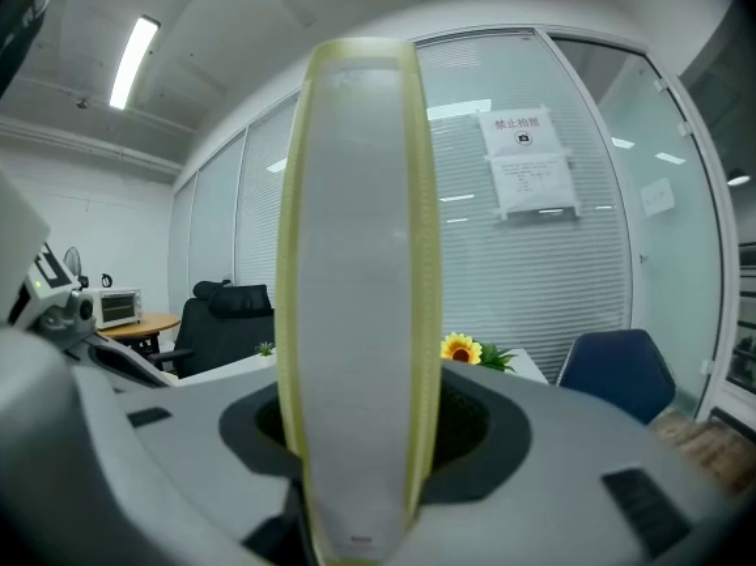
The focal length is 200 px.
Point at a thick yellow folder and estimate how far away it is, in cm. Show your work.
Pixel: (357, 293)
Endpoints: (276, 314), (440, 314)
Size in pixels = 440 - 276 = 164 px
True size ≈ 5.4 cm
Depth = focal length · true size / size in pixels = 200 · 5.4 / 164 = 6.6 cm
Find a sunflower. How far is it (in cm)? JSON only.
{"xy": [461, 349], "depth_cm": 35.9}
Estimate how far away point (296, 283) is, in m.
0.06
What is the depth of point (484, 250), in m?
0.69
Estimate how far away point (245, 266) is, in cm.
125.1
